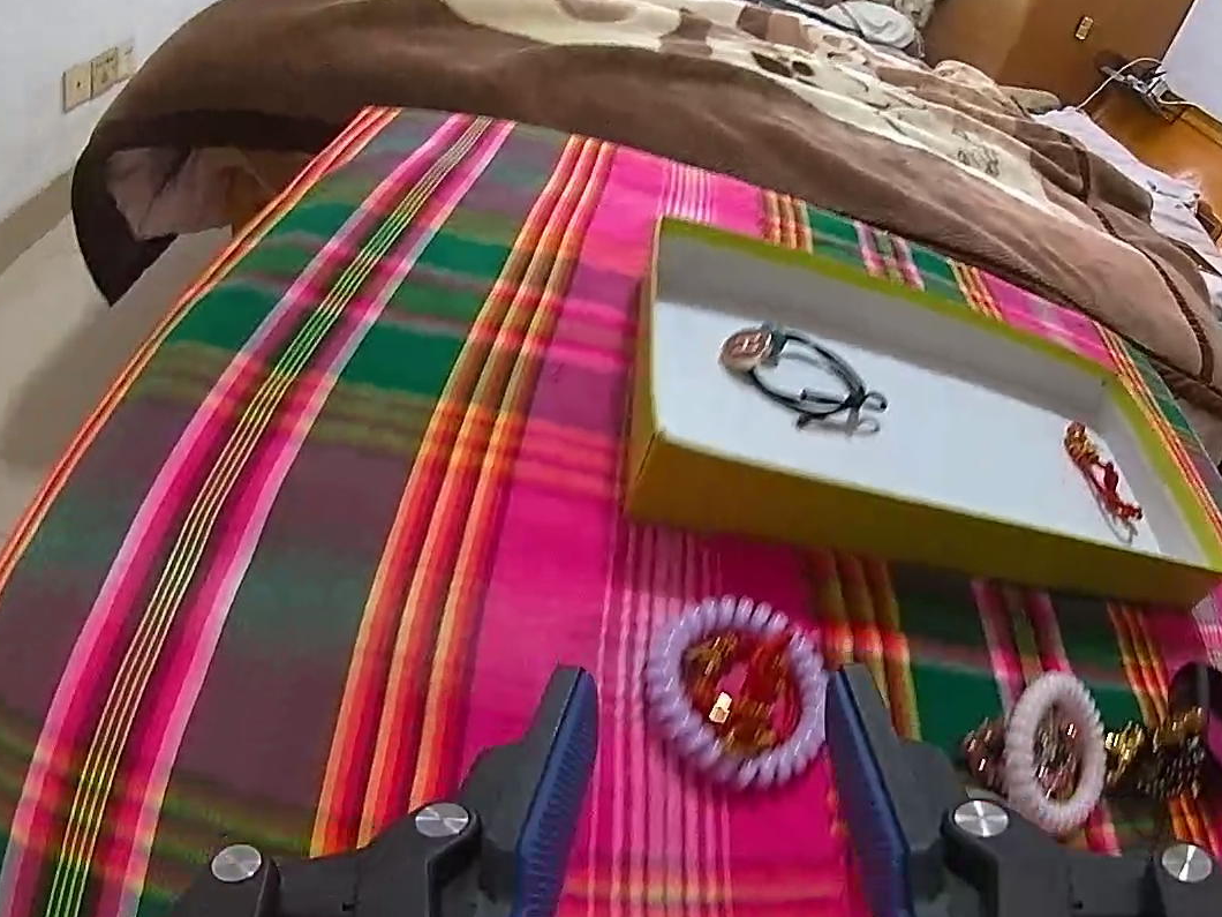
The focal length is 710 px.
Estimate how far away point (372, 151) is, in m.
0.319
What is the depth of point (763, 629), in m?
0.197
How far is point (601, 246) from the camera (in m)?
0.325
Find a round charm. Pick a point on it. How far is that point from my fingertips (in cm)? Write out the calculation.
Where the fingertips would meet: at (715, 685), depth ≈ 13.1 cm
Round charm: at (734, 679), depth ≈ 18.5 cm
Ahead = object depth - fingertip depth = 18.5 - 13.1 = 5.4 cm
Right of the fingertips ≈ 0.5 cm
Down from the fingertips ≈ 1.3 cm
Straight-line distance = sqrt(ahead^2 + right^2 + down^2) = sqrt(5.4^2 + 0.5^2 + 1.3^2) = 5.6 cm
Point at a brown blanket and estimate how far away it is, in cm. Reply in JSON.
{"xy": [504, 23], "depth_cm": 68.5}
